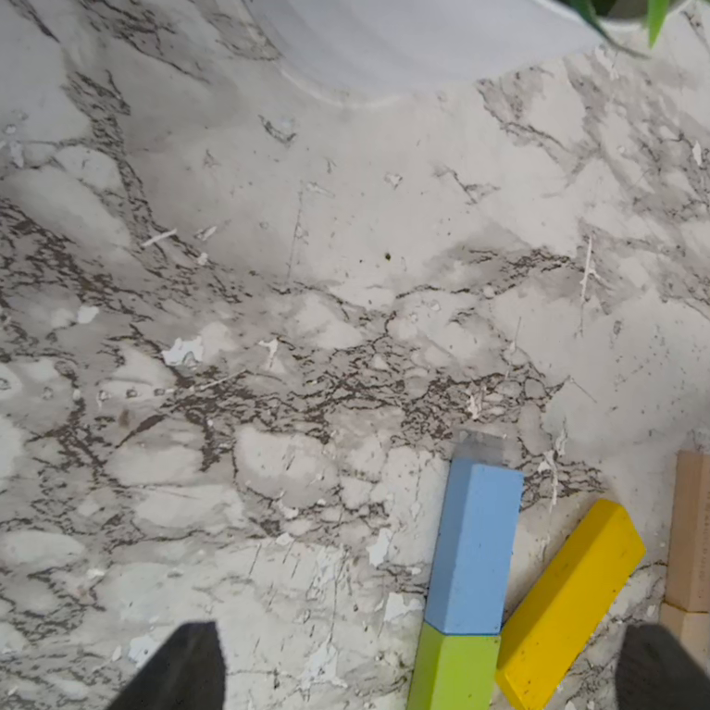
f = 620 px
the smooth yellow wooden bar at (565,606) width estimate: 34 millimeters.
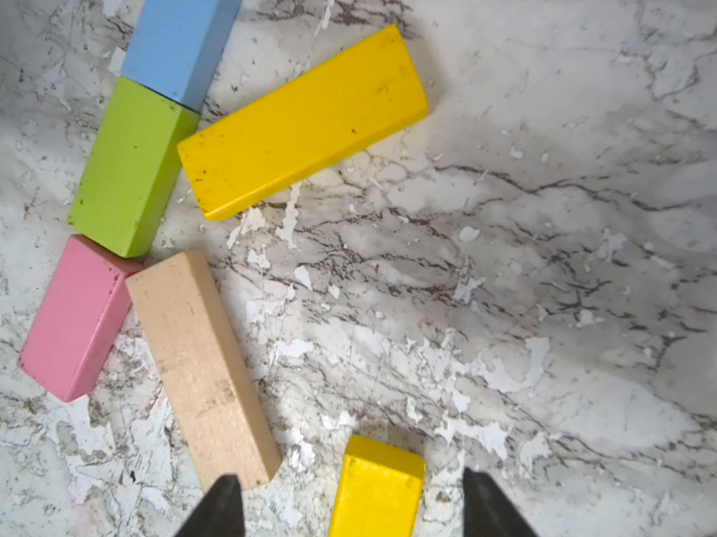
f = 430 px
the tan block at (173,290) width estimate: 32 millimeters.
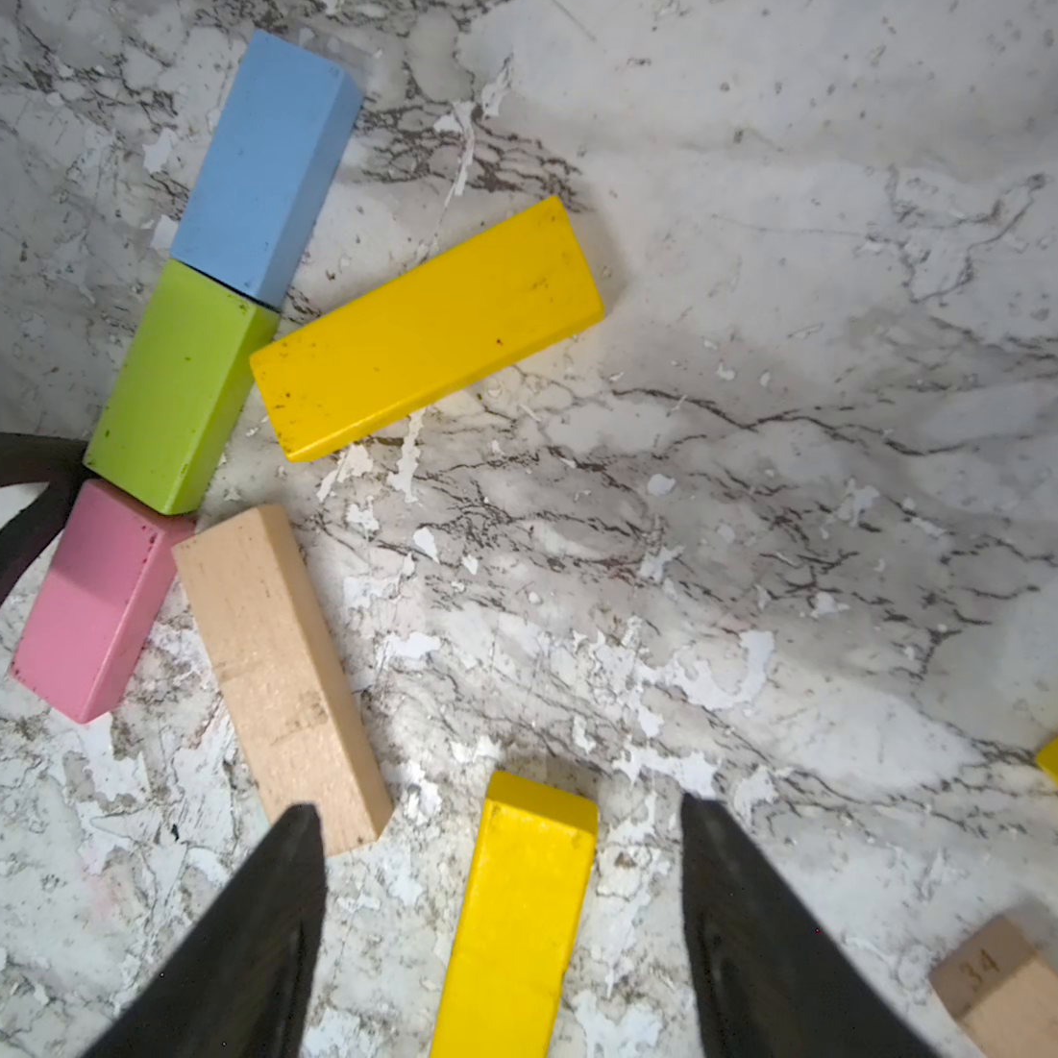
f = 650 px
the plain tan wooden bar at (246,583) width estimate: 33 millimeters.
